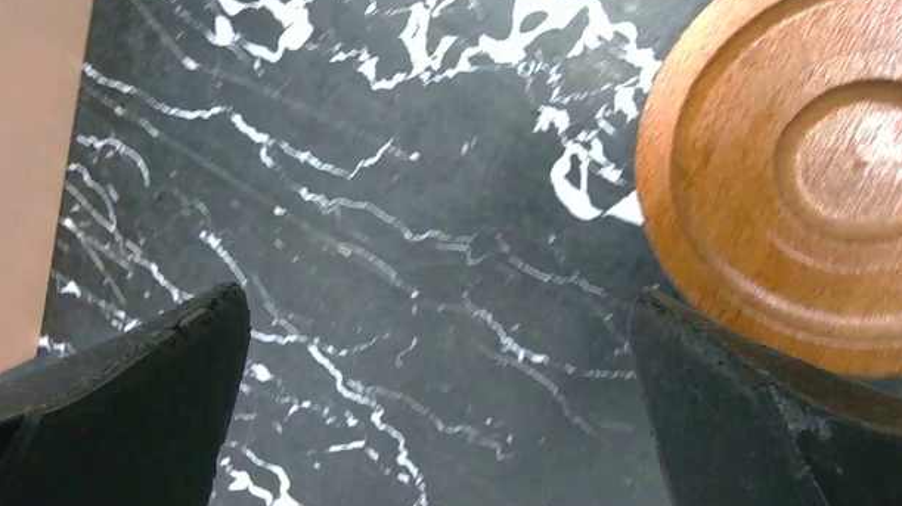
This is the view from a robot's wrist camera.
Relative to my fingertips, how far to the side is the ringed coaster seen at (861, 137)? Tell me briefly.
For the ringed coaster: 4.1 inches to the right.
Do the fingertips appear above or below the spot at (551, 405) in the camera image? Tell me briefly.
The fingertips appear above the spot at (551, 405) in the camera image.
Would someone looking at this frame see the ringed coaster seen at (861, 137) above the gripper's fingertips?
Yes.
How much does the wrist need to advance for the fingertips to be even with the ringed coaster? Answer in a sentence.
That'd be 1.3 inches.
